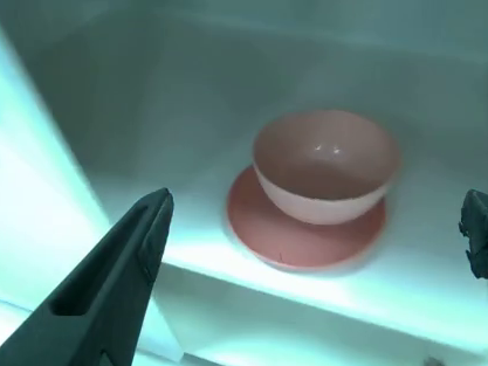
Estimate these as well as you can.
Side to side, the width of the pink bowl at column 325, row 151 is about 14.2 centimeters.
